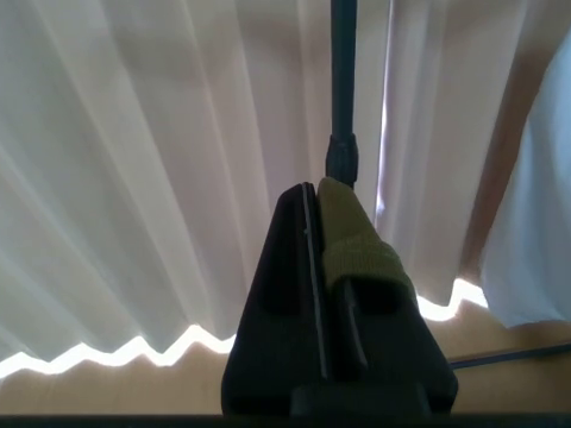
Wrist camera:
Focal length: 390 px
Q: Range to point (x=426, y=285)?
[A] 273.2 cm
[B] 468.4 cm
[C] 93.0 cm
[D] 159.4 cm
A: C
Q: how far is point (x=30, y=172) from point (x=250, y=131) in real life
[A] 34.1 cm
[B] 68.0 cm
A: A
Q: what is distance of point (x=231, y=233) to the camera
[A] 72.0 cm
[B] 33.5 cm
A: A
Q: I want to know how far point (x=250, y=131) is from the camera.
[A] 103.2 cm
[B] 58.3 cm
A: B
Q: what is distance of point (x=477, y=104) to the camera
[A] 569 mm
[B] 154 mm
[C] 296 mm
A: A
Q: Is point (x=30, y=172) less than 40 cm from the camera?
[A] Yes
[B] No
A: B
